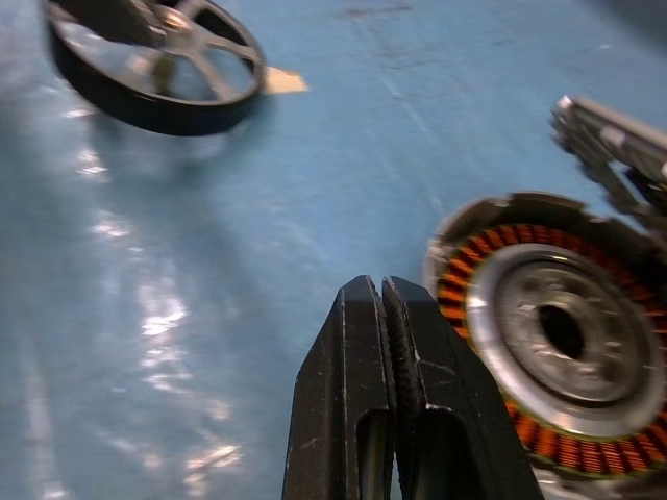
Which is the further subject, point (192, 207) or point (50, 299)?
point (192, 207)

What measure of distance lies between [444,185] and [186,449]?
147 millimetres

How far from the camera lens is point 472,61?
25.9cm

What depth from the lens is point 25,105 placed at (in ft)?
0.554

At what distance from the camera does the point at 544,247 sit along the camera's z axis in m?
0.136

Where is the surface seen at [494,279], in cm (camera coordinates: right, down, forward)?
(5.0, 0.8, 12.7)

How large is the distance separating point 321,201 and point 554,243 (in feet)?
0.285

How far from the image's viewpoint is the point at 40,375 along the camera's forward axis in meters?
0.118

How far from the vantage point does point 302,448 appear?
57 mm

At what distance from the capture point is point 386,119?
0.209 metres

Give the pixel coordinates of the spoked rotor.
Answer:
(157,57)

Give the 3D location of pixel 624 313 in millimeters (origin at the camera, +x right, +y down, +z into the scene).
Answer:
(91, 18, 126)

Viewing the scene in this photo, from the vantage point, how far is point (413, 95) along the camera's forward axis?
0.741ft

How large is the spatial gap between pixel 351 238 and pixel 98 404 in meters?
0.101

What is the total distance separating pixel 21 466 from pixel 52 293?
0.050 metres

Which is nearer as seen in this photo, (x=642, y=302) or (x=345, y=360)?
(x=345, y=360)

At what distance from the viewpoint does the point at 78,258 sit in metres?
0.137

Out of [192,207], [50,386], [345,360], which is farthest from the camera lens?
[192,207]
